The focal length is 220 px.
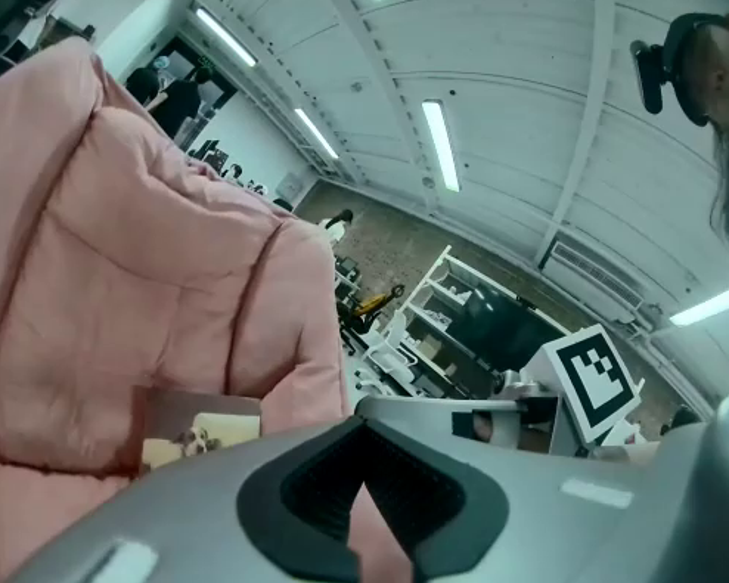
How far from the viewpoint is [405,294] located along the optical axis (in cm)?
373.3

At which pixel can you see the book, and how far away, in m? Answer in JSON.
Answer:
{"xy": [195, 431], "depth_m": 0.214}

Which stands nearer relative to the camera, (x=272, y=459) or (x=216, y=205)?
(x=272, y=459)

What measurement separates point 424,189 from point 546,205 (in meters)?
1.914

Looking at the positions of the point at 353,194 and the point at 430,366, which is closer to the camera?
the point at 430,366

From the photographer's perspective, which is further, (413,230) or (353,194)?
(353,194)

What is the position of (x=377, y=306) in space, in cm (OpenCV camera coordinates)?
(16.4, 19.2, 289.9)

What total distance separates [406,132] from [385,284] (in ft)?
7.936

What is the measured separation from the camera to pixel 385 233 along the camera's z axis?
4.380 metres

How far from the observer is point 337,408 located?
337 mm

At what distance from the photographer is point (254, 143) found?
13.784 ft

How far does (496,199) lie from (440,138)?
132.3cm

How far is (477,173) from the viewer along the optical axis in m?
2.679

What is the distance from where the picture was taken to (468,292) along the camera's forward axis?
2.862 metres

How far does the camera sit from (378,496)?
0.084 m

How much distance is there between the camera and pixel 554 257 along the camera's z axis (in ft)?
7.835

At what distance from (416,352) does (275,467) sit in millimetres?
2893

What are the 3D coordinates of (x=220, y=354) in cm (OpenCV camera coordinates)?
(-24.4, 10.4, 32.8)
